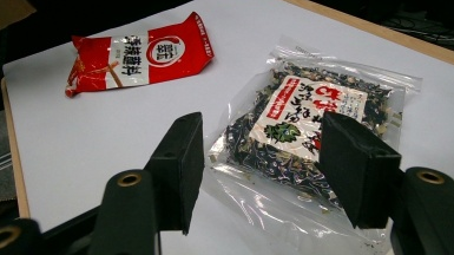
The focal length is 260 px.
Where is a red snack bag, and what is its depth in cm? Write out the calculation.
Pixel: (166, 54)
Edges: (72, 68), (208, 40)
Size in the image = √((208 - 72)² + (68 - 40)²) = 139 px
Physical size ≈ 20.3 cm
Distance = focal length × physical size / size in the image = 260 × 20.3 / 139 = 38.0 cm
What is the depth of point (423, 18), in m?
1.803
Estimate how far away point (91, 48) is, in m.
0.401
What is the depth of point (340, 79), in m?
0.320
